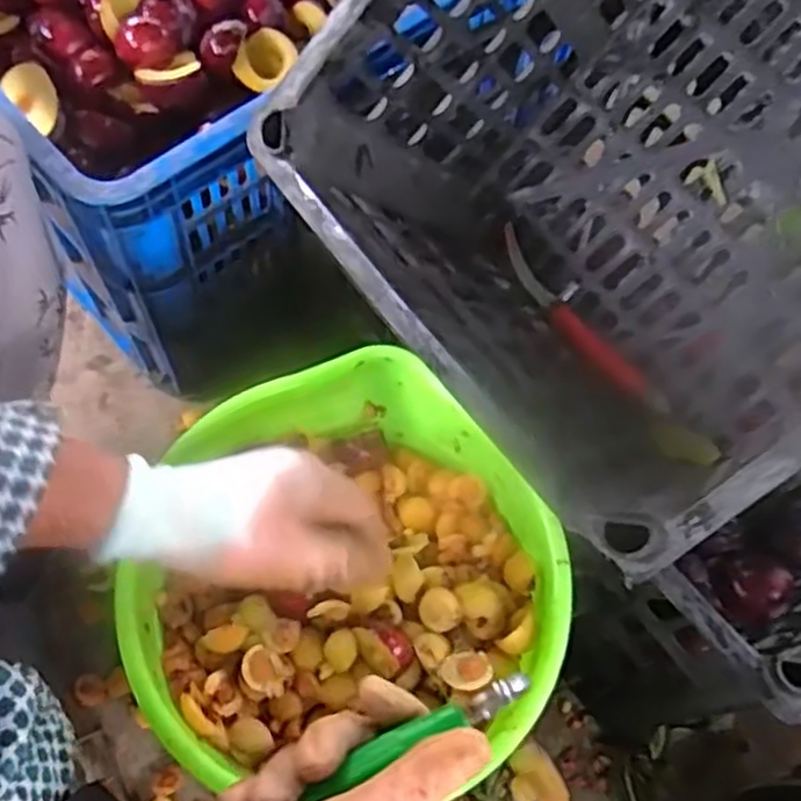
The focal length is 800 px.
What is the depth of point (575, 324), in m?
0.641
